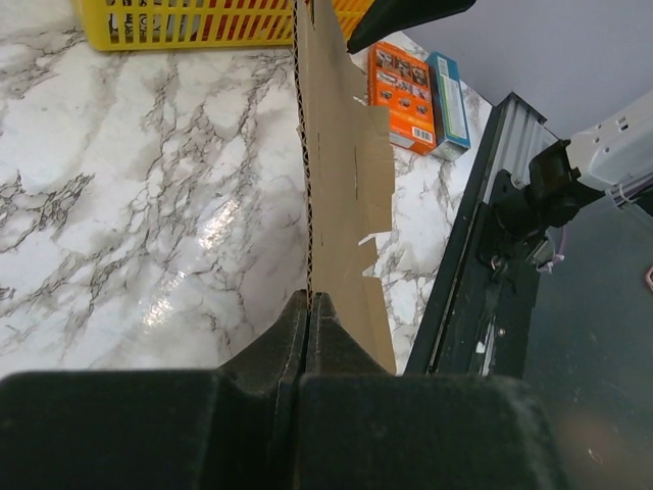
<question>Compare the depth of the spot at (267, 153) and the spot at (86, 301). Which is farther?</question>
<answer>the spot at (267, 153)</answer>
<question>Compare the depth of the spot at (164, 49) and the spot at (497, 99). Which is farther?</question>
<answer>the spot at (497, 99)</answer>
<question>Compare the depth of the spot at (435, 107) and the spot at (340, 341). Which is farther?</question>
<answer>the spot at (435, 107)</answer>
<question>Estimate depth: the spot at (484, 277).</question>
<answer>around 21.6 inches</answer>
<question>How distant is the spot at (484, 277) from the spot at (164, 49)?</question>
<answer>around 19.6 inches</answer>
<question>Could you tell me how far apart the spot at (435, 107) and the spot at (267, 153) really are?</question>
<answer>around 11.4 inches</answer>
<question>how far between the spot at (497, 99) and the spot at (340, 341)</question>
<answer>around 32.8 inches</answer>
